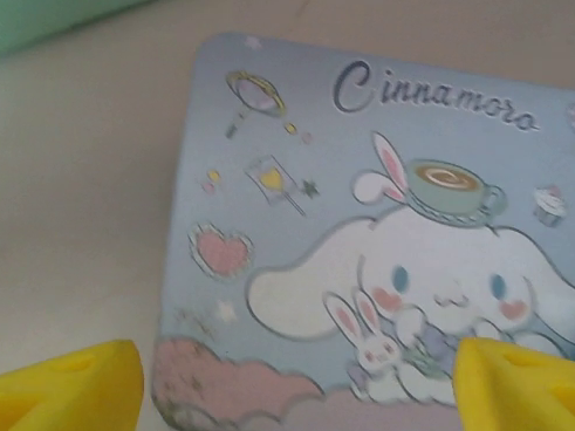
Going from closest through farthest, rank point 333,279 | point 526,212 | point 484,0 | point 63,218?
point 333,279
point 526,212
point 63,218
point 484,0

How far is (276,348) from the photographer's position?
0.134 metres

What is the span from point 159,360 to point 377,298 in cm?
6.6

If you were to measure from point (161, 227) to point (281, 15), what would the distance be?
0.140 meters

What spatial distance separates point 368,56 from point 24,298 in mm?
168

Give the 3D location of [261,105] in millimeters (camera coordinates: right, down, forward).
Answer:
(-9, -37, 155)

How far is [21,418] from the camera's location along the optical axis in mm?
74

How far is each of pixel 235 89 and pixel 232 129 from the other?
1.5 cm

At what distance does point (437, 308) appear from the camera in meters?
0.147

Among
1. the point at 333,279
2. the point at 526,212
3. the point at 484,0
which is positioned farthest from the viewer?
the point at 484,0

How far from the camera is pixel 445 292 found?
0.149 m

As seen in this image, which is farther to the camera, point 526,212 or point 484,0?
point 484,0

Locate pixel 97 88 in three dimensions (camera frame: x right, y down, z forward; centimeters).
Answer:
(-9.3, -6.2, 22.3)

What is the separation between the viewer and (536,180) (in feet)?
0.553

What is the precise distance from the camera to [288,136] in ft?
0.503

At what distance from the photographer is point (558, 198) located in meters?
0.168

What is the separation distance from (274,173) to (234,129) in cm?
2.0

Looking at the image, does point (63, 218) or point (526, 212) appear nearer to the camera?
point (526, 212)

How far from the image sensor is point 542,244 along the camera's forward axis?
0.530 ft

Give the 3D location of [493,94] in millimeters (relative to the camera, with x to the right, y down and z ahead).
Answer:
(80, -47, 176)

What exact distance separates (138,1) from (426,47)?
0.167 metres

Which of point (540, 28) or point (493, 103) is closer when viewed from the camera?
point (493, 103)

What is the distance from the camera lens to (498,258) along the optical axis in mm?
156
